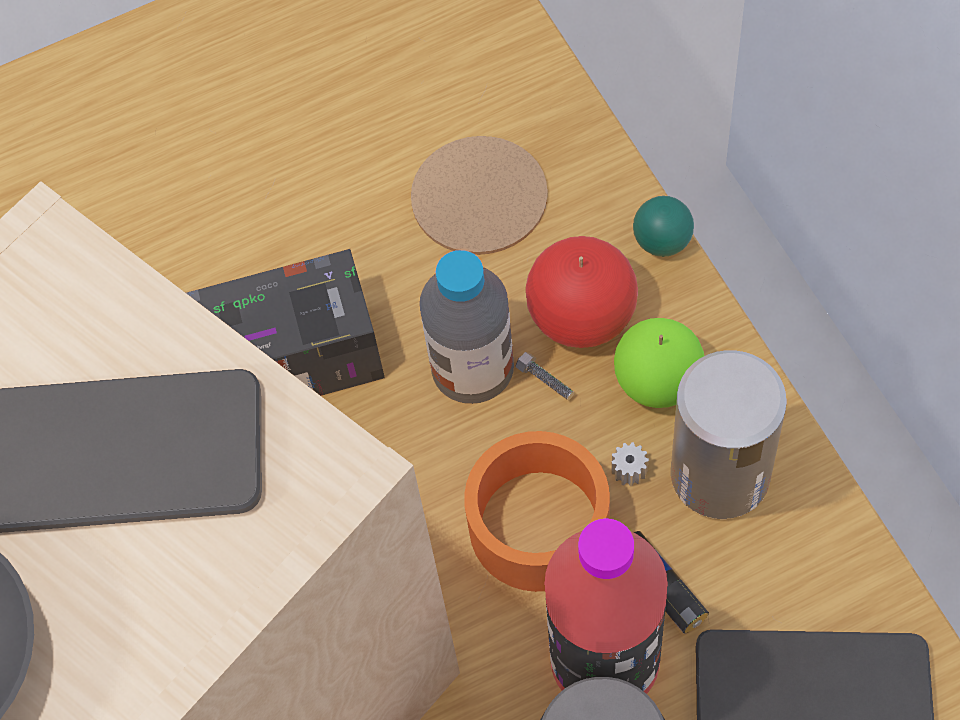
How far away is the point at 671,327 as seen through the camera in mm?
1198

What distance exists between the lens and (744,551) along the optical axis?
1.179m

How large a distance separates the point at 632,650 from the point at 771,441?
16.1 centimetres

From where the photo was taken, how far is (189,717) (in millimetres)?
818

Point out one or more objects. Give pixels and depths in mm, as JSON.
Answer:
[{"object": "bolt", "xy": [543, 375], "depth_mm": 1236}, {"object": "ball", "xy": [663, 226], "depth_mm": 1249}]

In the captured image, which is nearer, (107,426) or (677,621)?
(107,426)

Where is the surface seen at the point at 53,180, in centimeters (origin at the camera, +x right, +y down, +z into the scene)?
(-31.7, -13.4, 134.4)

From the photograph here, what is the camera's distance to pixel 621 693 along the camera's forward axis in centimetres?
103.1

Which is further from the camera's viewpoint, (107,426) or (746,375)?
(746,375)

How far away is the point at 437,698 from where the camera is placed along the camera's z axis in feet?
3.756

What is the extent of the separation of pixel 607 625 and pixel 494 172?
42.8 centimetres

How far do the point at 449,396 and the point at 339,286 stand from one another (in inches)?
4.30

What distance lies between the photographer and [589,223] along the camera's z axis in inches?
51.18

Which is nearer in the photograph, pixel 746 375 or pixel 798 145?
pixel 746 375

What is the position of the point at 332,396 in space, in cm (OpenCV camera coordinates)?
(-10.2, 2.5, 124.8)

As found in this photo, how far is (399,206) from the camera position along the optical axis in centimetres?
131.6

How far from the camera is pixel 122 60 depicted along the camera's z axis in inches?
54.77

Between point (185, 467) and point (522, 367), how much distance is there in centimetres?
41.9
